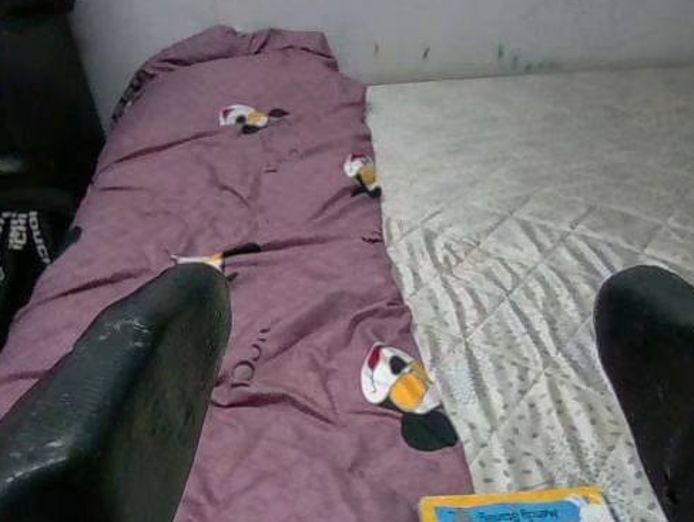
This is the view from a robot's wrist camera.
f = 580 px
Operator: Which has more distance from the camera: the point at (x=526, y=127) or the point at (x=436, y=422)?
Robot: The point at (x=526, y=127)
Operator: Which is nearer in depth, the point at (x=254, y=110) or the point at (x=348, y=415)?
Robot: The point at (x=348, y=415)
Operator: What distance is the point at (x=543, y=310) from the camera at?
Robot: 26.4 in
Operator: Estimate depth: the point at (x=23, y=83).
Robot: 41.4 in
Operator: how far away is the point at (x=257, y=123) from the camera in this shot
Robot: 44.3 in
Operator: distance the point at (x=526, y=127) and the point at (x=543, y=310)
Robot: 22.6 in
